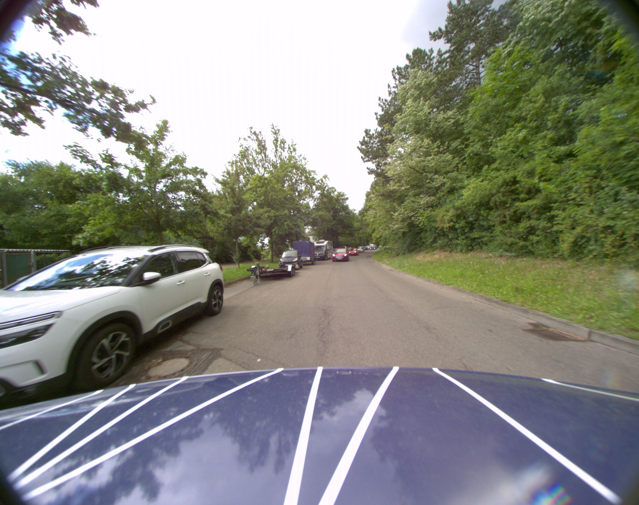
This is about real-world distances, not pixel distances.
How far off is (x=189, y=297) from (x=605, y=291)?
794cm

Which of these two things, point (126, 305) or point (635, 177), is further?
point (635, 177)

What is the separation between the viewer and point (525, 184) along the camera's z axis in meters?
7.08

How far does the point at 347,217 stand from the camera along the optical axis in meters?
47.8

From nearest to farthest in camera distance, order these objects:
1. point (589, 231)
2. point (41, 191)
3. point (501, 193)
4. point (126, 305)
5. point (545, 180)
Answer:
point (126, 305)
point (589, 231)
point (545, 180)
point (501, 193)
point (41, 191)

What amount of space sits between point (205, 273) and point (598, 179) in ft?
29.1

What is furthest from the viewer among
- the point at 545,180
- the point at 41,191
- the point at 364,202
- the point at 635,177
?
the point at 364,202

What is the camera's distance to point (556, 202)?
6477 millimetres

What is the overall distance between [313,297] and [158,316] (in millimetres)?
4944

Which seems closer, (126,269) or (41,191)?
(126,269)

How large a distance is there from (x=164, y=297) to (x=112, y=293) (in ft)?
2.54

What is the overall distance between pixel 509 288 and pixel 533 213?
332cm

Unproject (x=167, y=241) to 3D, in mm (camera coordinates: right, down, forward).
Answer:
(-13970, -1262, 20452)

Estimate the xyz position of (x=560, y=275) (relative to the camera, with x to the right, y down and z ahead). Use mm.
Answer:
(5934, 511, 5557)

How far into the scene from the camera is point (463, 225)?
11.7m

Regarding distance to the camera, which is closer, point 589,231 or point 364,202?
point 589,231

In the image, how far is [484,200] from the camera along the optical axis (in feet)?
33.0

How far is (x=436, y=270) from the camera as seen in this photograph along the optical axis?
10.2 meters

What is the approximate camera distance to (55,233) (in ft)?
47.7

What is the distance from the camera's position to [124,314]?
2.91 meters

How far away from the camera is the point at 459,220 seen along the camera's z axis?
1176 centimetres

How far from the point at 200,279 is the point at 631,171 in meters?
9.47

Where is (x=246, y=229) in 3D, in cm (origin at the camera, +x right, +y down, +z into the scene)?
(-514, -175, 1551)
